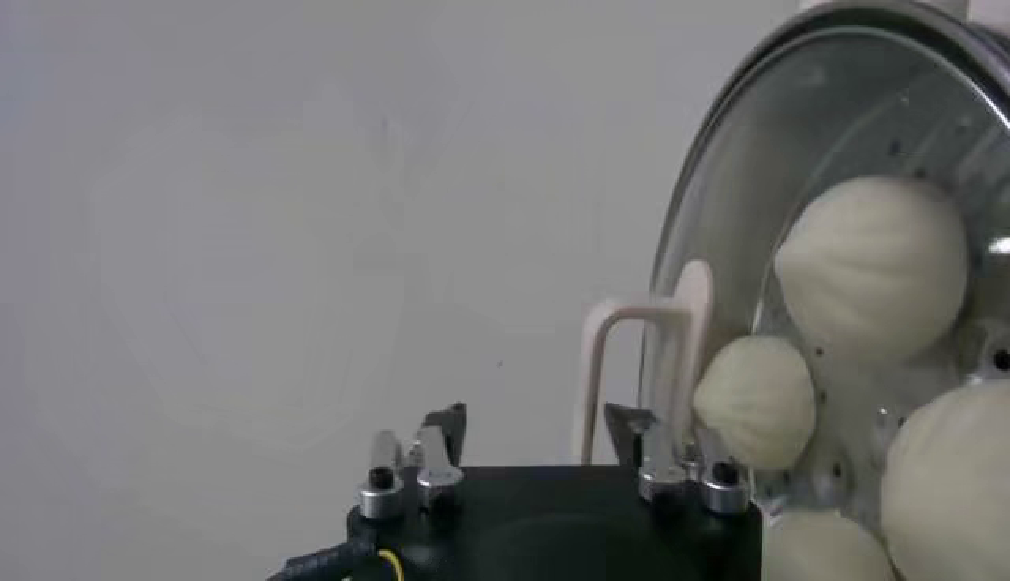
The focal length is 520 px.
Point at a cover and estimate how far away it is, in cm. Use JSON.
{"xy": [729, 206], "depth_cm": 30.1}
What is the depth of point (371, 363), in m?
0.53
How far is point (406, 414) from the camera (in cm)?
53.1
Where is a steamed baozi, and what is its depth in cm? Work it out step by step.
Location: (871, 269)
Edges: (870, 177), (870, 359)
Size in pixels = 359 - 177 = 182 px
True size ≈ 7.1 cm
Distance from the camera = focal length * true size / size in pixels = 520 * 7.1 / 182 = 20.3 cm
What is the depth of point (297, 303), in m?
0.52
